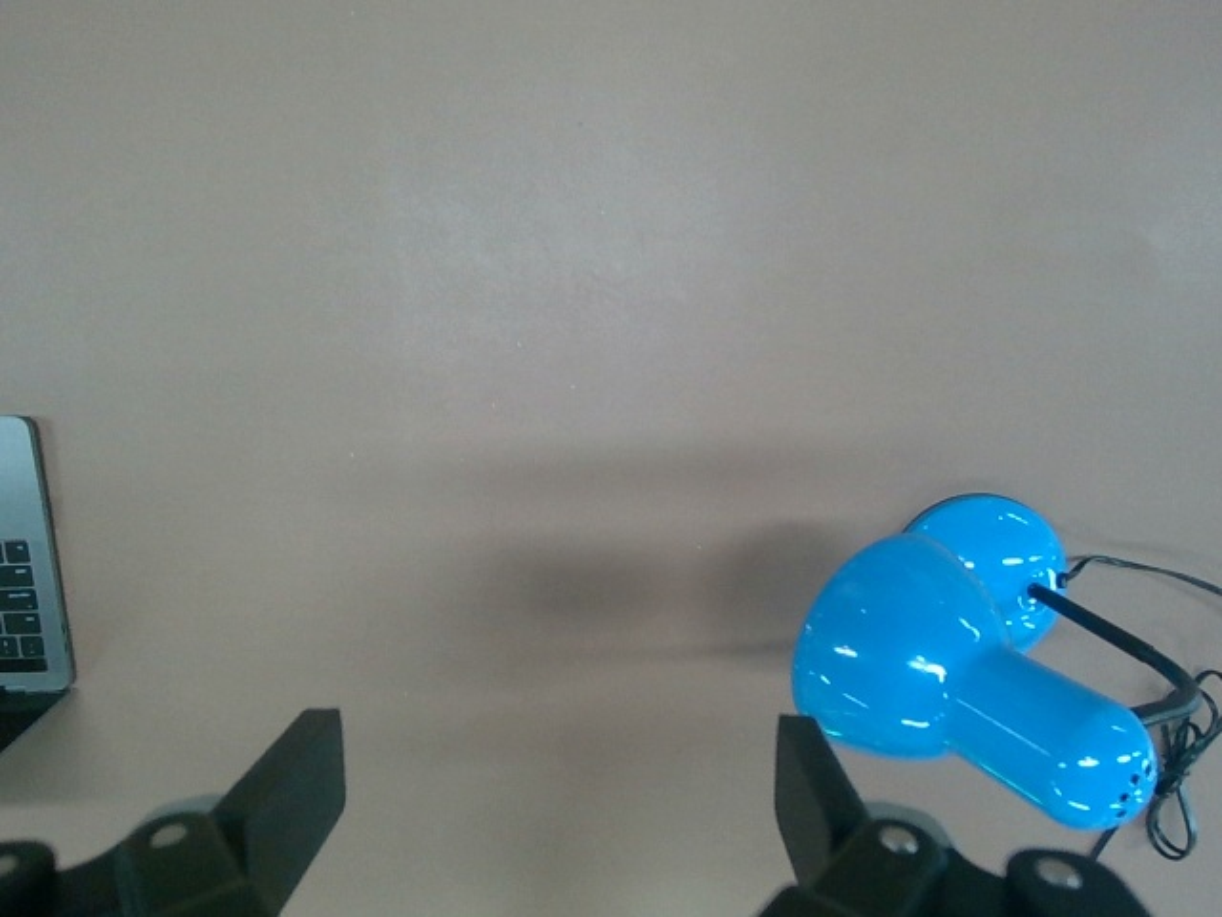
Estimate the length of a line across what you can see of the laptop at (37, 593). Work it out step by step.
True span: about 21.4 cm
Edges: (37, 430), (37, 717)
Span in pixels = 717 - 430 = 287 px
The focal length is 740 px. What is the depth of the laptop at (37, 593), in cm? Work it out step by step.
Distance from the camera = focal length * true span / span in pixels = 740 * 21.4 / 287 = 55.2 cm
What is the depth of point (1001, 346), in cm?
53.9
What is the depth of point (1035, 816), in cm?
60.5
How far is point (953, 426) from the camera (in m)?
0.549
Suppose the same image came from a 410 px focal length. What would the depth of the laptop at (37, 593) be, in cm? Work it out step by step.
Distance from the camera = focal length * true span / span in pixels = 410 * 21.4 / 287 = 30.6 cm
